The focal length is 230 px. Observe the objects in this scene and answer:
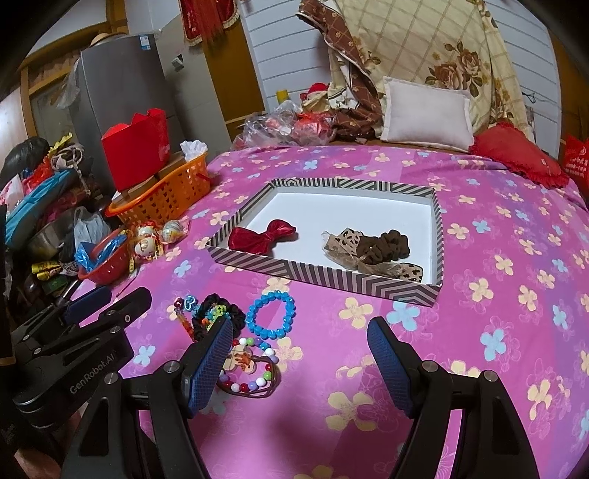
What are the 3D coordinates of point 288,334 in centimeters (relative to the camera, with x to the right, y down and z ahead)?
(-0.8, 7.8, 23.5)

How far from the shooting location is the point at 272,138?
0.880 metres

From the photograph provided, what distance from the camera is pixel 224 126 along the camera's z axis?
129.6 centimetres

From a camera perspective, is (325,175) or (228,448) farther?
(325,175)

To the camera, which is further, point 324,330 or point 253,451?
point 324,330

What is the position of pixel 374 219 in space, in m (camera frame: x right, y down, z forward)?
(0.127, -0.068, 0.347)

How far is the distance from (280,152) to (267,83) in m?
0.679

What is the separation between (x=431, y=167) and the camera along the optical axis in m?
0.436

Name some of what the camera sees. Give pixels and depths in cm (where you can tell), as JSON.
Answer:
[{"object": "red bow", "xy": [261, 235], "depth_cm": 33.9}, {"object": "striped box lid", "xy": [353, 280], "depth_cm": 23.8}, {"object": "multicolour bead bracelet", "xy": [250, 372]}, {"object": "brown scrunchie", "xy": [392, 245], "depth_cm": 26.8}, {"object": "leopard ribbon", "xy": [346, 245], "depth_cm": 28.1}, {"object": "blue bead bracelet", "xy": [271, 313]}]

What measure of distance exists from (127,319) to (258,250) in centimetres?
22.2

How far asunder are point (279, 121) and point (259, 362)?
3.343 feet

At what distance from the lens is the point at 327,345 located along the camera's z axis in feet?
0.712

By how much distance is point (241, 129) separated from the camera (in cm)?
102.1

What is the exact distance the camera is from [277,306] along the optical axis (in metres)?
0.267

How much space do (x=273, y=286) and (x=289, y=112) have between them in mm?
940

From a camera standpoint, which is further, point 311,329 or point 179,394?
point 311,329

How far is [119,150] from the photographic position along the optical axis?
1.171 ft

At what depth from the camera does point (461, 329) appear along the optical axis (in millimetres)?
187
